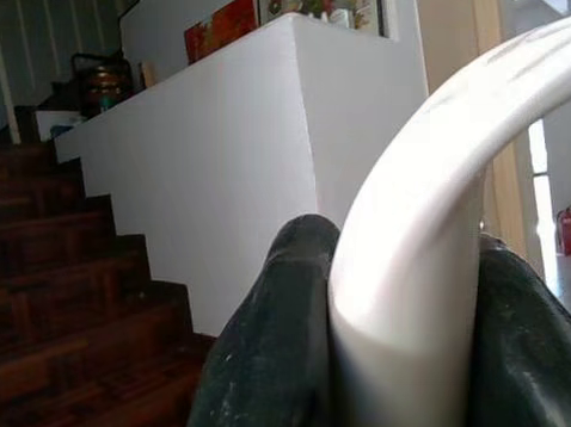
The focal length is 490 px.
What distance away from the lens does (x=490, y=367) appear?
5.8 centimetres

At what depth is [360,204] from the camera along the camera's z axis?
6.2 centimetres

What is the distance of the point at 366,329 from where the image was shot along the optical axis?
0.06 meters

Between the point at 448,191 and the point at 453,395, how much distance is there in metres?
0.03

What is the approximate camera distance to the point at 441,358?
0.06 metres

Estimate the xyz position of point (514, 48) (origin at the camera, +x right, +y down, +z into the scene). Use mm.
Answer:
(29, -21, 60)

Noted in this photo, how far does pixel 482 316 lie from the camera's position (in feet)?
0.21

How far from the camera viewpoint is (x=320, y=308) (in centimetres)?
6.1

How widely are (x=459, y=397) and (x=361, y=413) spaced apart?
13mm

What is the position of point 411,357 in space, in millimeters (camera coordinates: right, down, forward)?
(16, 18, 59)

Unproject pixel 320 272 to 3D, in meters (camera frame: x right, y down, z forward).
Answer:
(0.005, 0.008, 0.066)

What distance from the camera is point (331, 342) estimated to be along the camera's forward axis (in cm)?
6.2

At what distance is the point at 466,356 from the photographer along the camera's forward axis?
6.1 cm

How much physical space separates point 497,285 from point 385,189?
0.02 metres

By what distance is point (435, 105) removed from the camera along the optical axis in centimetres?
6.2

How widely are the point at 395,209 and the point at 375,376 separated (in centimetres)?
2.2
